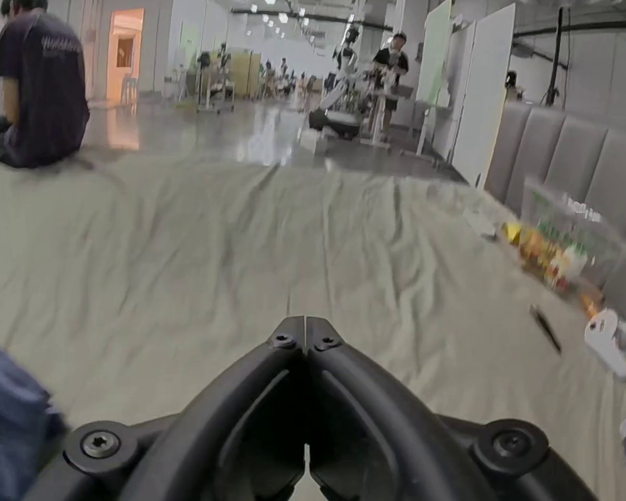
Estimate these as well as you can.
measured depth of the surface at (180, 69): 5.47 m.
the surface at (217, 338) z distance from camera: 0.34 m.
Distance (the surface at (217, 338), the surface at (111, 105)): 6.71 m.
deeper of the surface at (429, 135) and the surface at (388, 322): The surface at (429, 135).
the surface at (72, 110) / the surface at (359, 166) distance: 2.53 m.
